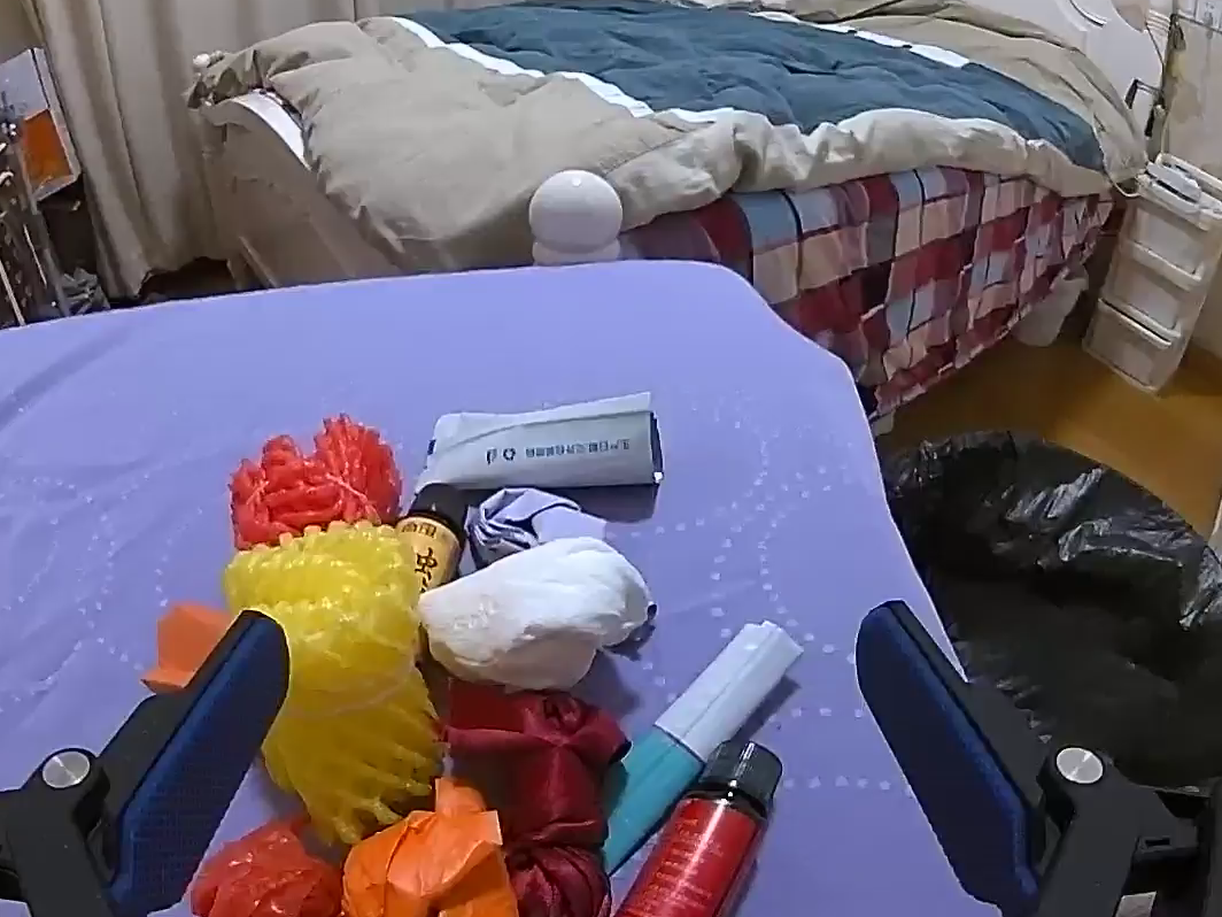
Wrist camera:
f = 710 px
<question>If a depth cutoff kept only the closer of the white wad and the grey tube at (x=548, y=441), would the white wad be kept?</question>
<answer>yes</answer>
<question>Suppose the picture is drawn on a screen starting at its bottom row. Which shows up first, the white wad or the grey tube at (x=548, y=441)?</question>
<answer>the white wad</answer>
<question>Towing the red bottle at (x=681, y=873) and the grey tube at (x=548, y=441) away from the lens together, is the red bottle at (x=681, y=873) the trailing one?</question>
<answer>yes</answer>
